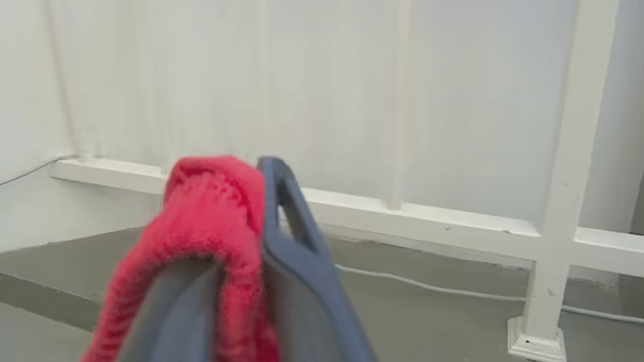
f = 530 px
Q: What is the depth value of point <606, 50>?
A: 623 mm
Q: i need the depth for point <642, 52>
A: 850 mm
Q: How far is point <485, 345> from point <142, 54>?
A: 755 mm
Q: What's the z-distance of point <146, 204> from the camera?
A: 1083 mm
Q: Estimate the distance from the camera to point <485, 345>.
A: 813 mm
Q: Depth estimate for point <142, 54>, please.
A: 951 mm
Q: is point <395, 204> further away than 1000 mm from cam
A: No
